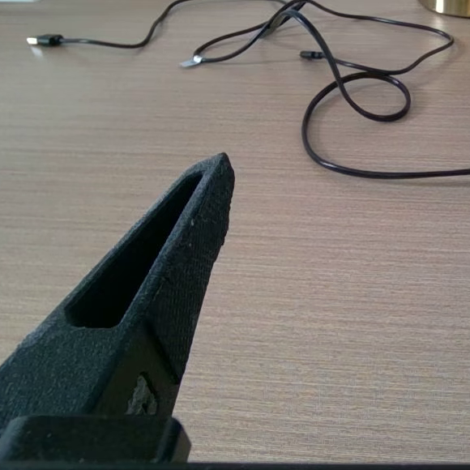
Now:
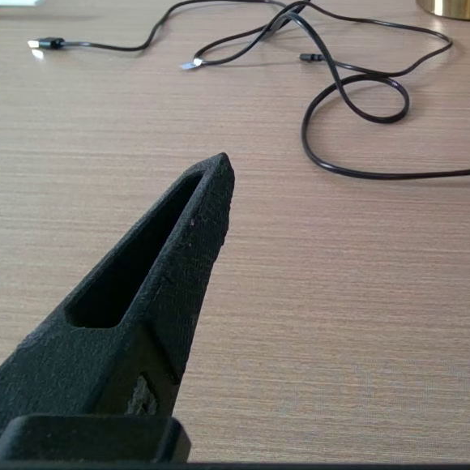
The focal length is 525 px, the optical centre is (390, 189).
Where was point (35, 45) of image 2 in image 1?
[33, 42]
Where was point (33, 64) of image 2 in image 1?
[32, 61]
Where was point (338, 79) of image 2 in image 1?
[338, 77]
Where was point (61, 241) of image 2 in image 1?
[60, 240]
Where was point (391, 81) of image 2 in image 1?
[392, 79]
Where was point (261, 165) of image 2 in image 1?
[261, 164]
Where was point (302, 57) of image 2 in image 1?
[303, 54]
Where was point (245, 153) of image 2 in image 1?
[245, 151]
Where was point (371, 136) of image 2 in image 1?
[372, 135]
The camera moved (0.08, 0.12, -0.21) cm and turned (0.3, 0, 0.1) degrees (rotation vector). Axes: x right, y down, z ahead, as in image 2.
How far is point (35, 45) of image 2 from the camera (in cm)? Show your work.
In image 1: (33, 42)
Lens distortion: small
Corrected for the turn = (33, 42) rotated by (-0.3, 0, -0.1) degrees = (33, 46)
Shift in x = 33 - 35 = -2 px, too small to triangulate
Estimated depth: about 45.9 cm
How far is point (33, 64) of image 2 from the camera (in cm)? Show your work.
In image 1: (32, 61)
Lens distortion: small
Corrected for the turn = (32, 61) rotated by (-0.3, 0, -0.1) degrees = (32, 65)
Shift in x = 32 - 33 = -1 px, too small to triangulate
Estimated depth: about 43.9 cm
